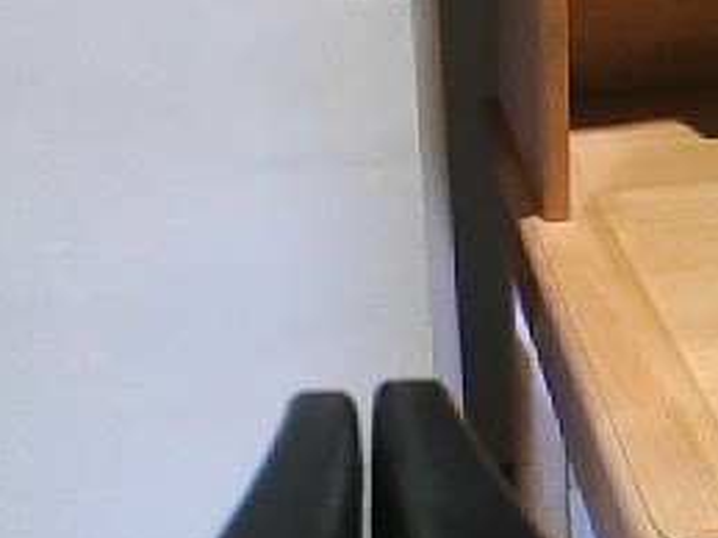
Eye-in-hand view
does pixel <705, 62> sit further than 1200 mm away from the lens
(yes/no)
No.
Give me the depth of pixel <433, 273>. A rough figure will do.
The camera is 768 mm from pixel <433, 273>.
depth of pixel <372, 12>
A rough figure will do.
Around 711 mm.
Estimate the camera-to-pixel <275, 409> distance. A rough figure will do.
Somewhere near 811 mm.
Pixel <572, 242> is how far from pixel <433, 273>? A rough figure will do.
roughly 83 mm
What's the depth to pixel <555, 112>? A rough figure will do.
It's 733 mm away.
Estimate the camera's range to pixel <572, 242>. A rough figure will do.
729 mm, roughly.
